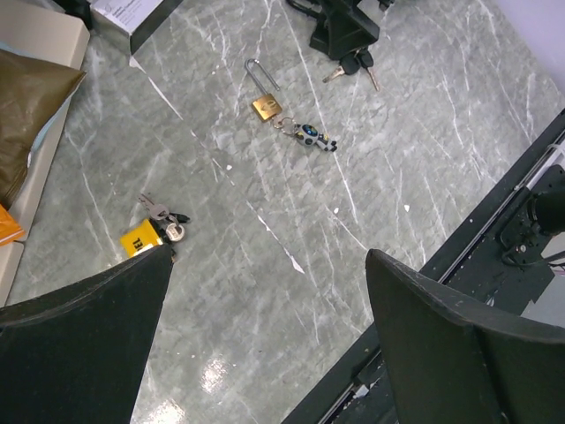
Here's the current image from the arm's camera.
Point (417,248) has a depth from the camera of 460 mm.
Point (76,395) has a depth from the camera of 82 mm.
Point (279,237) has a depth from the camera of 406 mm.
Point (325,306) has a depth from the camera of 407 mm.
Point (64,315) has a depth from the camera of 77 mm.
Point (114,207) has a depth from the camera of 358 mm.
